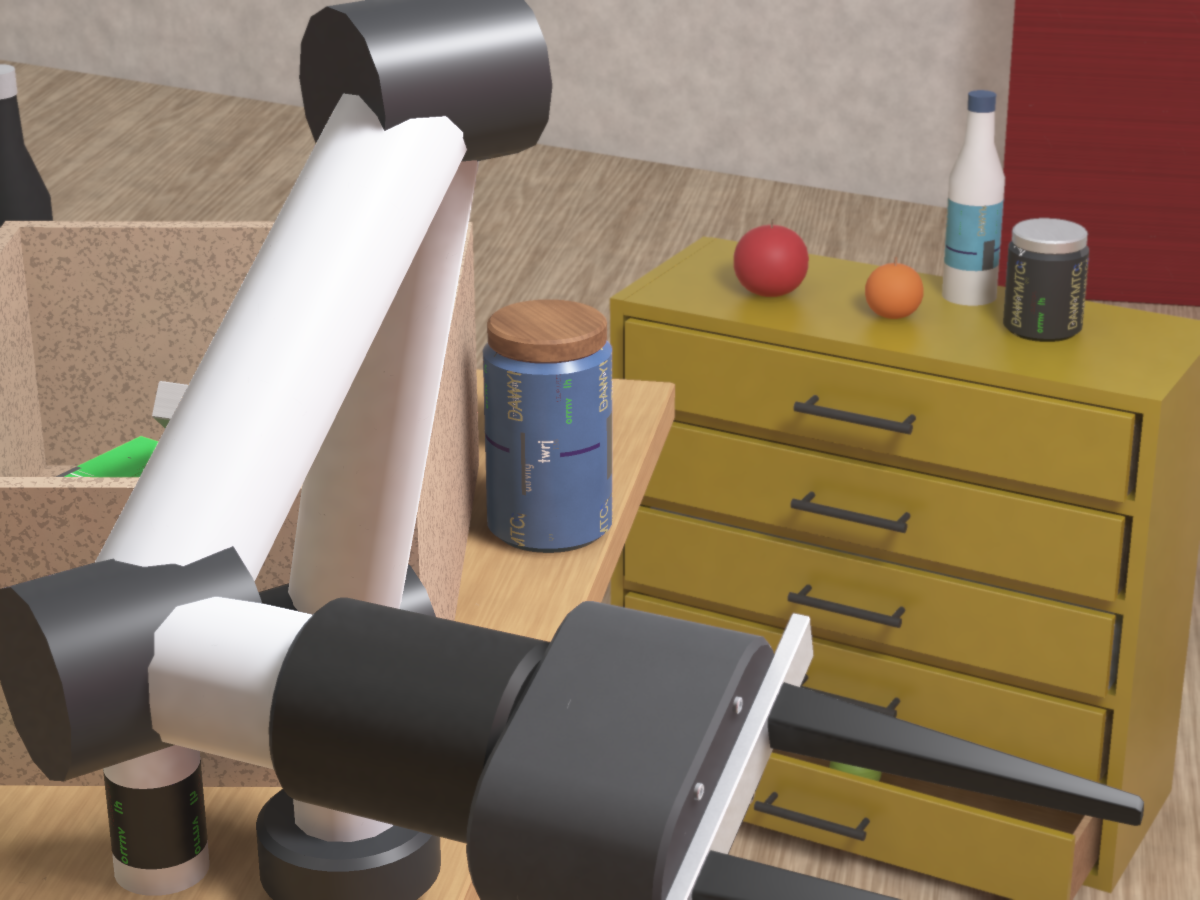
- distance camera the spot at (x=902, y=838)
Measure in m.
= 2.58
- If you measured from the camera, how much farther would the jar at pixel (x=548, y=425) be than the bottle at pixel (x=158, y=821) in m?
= 0.30
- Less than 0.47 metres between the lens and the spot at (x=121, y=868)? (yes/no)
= No.
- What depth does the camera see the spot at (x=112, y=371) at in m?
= 1.53
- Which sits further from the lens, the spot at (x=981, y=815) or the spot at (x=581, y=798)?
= spot at (x=981, y=815)
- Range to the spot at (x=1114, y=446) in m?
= 2.36
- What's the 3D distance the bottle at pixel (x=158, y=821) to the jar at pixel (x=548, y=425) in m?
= 0.40
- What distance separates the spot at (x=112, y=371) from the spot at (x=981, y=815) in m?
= 1.30
